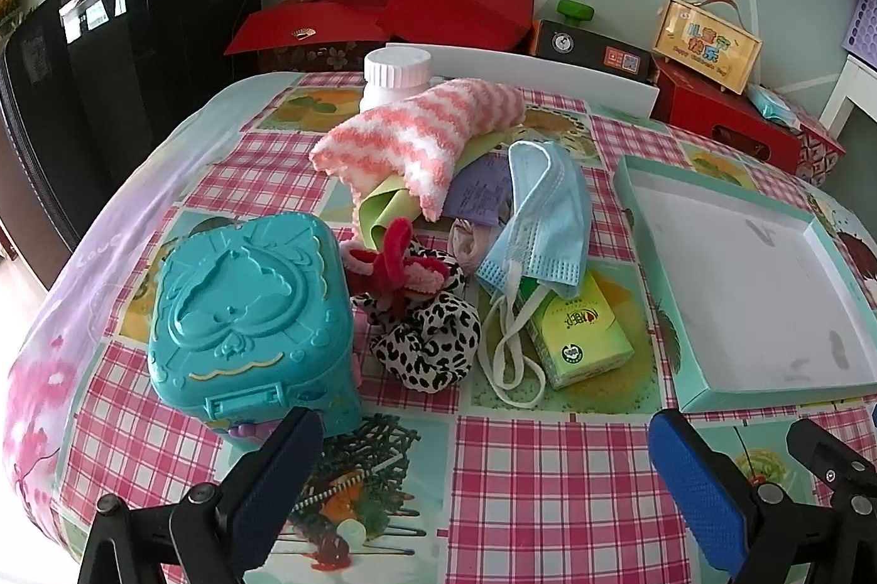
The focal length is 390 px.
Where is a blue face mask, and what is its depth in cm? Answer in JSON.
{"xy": [545, 236], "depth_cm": 19.1}
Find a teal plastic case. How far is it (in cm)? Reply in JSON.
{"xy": [252, 315], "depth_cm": 11.0}
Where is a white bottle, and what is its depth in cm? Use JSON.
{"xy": [398, 71], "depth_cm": 22.4}
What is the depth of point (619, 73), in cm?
46.9
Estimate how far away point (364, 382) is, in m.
0.20
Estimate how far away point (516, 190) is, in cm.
18.4
